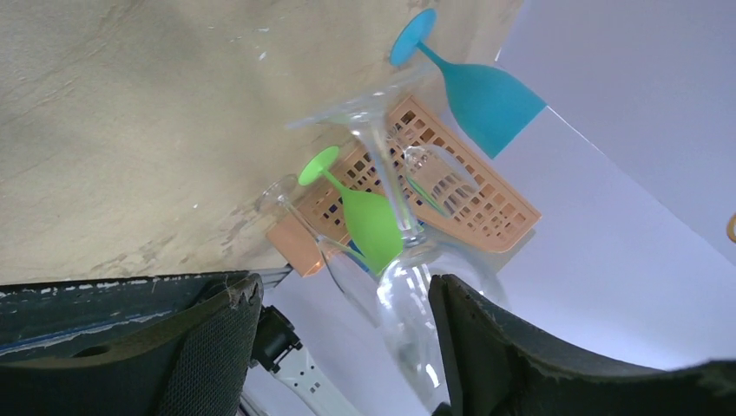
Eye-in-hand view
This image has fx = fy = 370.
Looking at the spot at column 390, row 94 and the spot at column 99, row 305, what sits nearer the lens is the spot at column 99, row 305.
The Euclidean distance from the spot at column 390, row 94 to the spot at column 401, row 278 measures 37.2 cm.
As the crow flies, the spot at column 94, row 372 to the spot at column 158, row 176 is 25.5 cm.
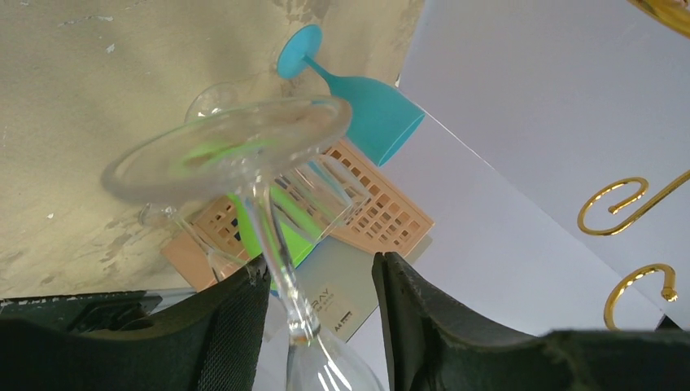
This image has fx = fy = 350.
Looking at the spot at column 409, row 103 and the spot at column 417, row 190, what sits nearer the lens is the spot at column 409, row 103.
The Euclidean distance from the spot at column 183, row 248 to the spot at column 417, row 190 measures 60.5 cm.
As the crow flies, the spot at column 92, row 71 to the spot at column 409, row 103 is 28.5 cm.
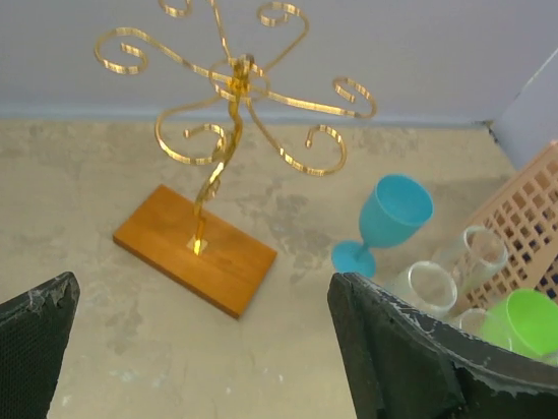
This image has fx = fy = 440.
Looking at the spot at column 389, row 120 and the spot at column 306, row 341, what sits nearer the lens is the spot at column 306, row 341.
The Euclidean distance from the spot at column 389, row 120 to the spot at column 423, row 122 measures 8.5 cm.
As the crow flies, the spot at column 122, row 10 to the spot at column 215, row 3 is 14.2 cm.
